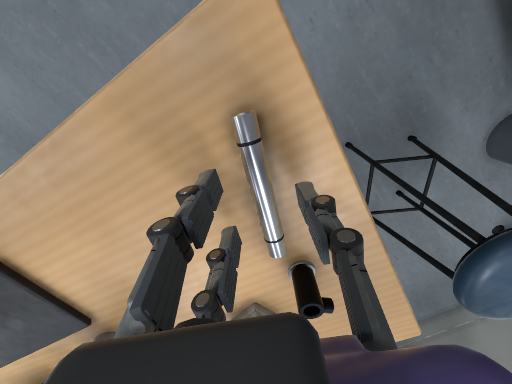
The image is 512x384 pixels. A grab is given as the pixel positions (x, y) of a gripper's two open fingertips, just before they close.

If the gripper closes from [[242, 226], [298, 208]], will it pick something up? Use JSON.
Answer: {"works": true}

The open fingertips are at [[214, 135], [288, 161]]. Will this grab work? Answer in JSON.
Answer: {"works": true}

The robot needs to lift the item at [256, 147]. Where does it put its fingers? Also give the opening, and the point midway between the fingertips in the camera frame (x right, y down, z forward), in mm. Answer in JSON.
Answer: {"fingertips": [[240, 195], [285, 185]], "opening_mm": 42, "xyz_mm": [6, -2, 189]}

